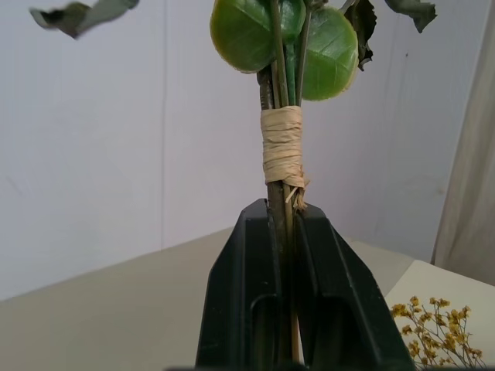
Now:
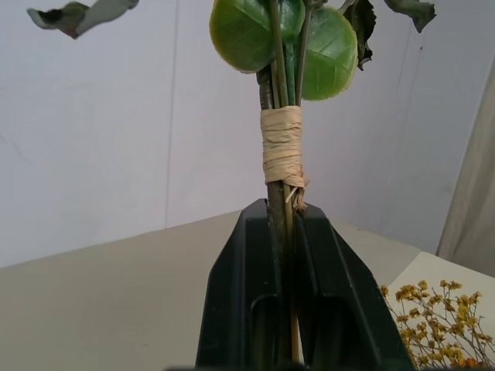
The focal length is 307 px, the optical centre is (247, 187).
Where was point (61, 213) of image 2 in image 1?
[57, 242]
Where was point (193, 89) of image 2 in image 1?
[184, 111]
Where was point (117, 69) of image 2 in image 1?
[108, 98]
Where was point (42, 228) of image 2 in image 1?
[39, 258]
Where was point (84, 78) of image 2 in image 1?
[76, 109]
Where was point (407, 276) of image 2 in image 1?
[401, 286]
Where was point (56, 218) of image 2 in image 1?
[53, 247]
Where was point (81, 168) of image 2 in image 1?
[76, 197]
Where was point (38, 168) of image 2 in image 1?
[33, 200]
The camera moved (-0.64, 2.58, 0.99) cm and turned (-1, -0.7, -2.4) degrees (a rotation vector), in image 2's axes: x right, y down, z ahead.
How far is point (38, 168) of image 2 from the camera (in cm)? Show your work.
Same point in image 1: (33, 200)
Lens distortion: small
Corrected for the turn = (33, 200) rotated by (1, 0.7, 2.4) degrees = (38, 186)
Disparity in y = 186 - 168 = 18 px
Pixels from centre = 186 - 187 = -1 px
Depth = (focal length * move down - pixels from centre * move ahead) / disparity = (307 * 2.58 - (-1) * 0.99) / 18 = (792.06 - (-0.99)) / 18 = 793.05 / 18 = 44.1 cm
